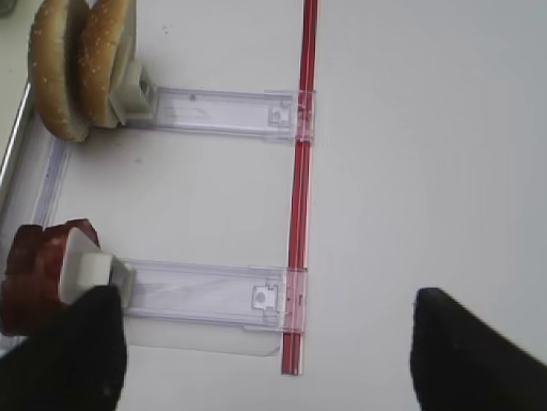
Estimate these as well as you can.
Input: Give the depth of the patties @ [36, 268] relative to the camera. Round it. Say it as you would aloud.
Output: Twenty-six centimetres
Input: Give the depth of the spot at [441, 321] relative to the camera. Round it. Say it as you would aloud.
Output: Ten centimetres
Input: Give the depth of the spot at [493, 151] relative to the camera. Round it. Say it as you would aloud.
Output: Thirty-five centimetres
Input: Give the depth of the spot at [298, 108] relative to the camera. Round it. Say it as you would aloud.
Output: Thirty-six centimetres
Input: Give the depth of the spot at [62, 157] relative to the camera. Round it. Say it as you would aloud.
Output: Thirty-five centimetres
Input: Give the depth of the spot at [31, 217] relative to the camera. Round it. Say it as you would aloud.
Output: Thirty-four centimetres
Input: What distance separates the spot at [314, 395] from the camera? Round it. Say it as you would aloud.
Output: Thirty centimetres
